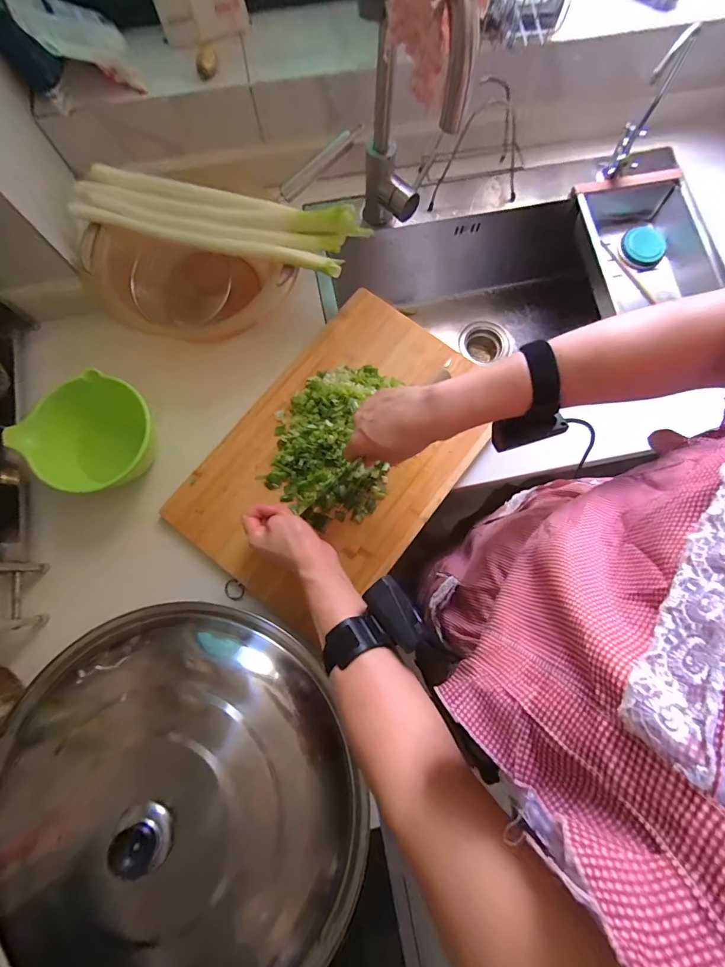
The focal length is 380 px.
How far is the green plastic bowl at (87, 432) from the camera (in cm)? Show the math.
Edges: (39, 480), (141, 396)
Physical size ≈ 17.8 cm
Size in the image = √((141 - 39)² + (480 - 396)²) = 132 px
Depth = focal length · physical size / size in the image = 380 · 17.8 / 132 = 51.2 cm
